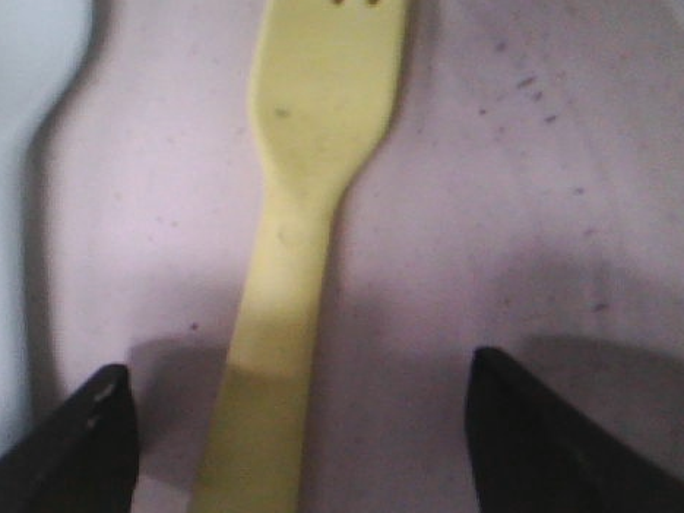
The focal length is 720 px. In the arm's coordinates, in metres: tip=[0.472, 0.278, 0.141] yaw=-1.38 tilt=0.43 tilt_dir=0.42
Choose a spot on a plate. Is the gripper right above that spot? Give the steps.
Plate: pixel (556, 206)
Going straight down, the gripper lands at: (315, 404)
Error right in the picture ≈ 0.042 m
Error up in the picture ≈ 0.033 m
Picture right, in the arm's axes = (cos(yaw), sin(yaw)) = (cos(-1.38), sin(-1.38)) = (0.190, -0.982)
Picture up, in the arm's axes = (-sin(yaw), cos(yaw)) = (0.982, 0.190)
Move = error right * picture right + error up * picture up = 0.042 * (0.190, -0.982) + 0.033 * (0.982, 0.190) = (0.040, -0.035) m
New position = tip + move = (0.472, 0.278) + (0.040, -0.035) = (0.512, 0.243) m
Length of the move = sqrt(0.040^2 + (-0.035)^2) = 0.053 m
Lined up (within 0.02 m)? 0.053 >= 0.02, so no
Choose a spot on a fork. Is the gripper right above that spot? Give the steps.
Fork: pixel (332, 35)
Going straight down, the gripper lands at: (315, 404)
Error right in the picture ≈ 0.004 m
Error up in the picture ≈ 0.063 m
Picture right, in the arm's axes = (cos(yaw), sin(yaw)) = (cos(-1.38), sin(-1.38)) = (0.190, -0.982)
Picture up, in the arm's axes = (-sin(yaw), cos(yaw)) = (0.982, 0.190)
Move = error right * picture right + error up * picture up = 0.004 * (0.190, -0.982) + 0.063 * (0.982, 0.190) = (0.063, 0.008) m
New position = tip + move = (0.472, 0.278) + (0.063, 0.008) = (0.535, 0.286) m
Length of the move = sqrt(0.063^2 + 0.008^2) = 0.064 m
Lined up (within 0.02 m)? 0.064 >= 0.02, so no
